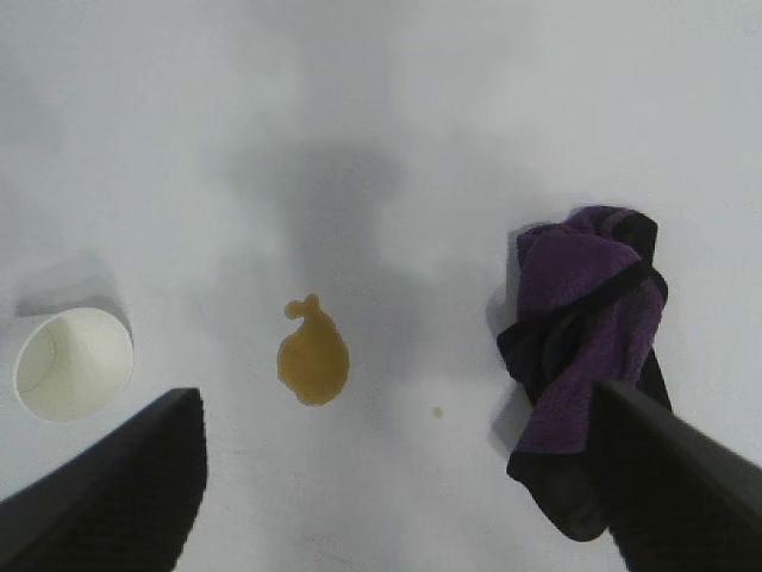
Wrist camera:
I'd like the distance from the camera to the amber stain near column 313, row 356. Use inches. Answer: The depth is 12.9 inches.
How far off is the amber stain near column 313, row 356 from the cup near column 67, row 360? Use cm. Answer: 17.0 centimetres
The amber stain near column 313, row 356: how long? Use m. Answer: Roughly 0.058 metres at its longest.
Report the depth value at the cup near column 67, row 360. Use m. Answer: Close to 0.383 metres.
